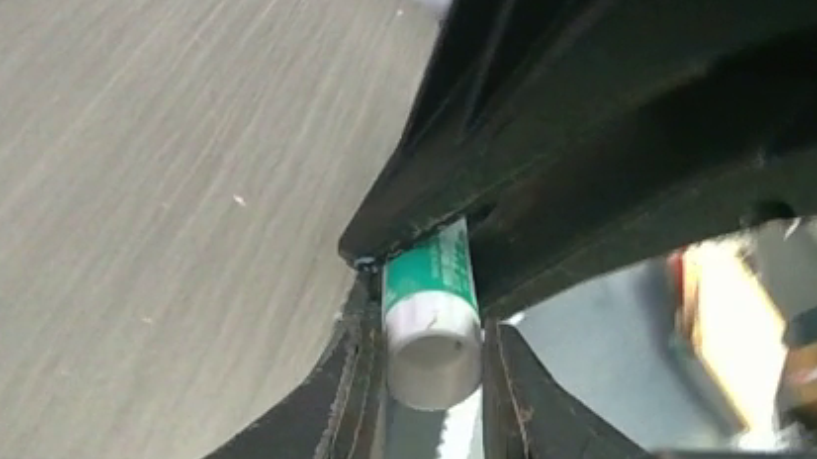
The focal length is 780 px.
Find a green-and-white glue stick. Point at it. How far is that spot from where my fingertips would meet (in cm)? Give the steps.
Where the fingertips would meet: at (433, 333), depth ~ 14.9 cm
Green-and-white glue stick: at (430, 287), depth ~ 14.6 cm
Ahead = object depth - fingertip depth = 14.6 - 14.9 = -0.3 cm
Right of the fingertips ~ -0.1 cm
Down from the fingertips ~ -0.9 cm
Distance = sqrt(ahead**2 + right**2 + down**2) = sqrt((-0.3)**2 + (-0.1)**2 + (-0.9)**2) = 1.0 cm
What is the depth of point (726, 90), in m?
0.149
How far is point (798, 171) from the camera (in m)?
0.131
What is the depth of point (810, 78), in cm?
13.6
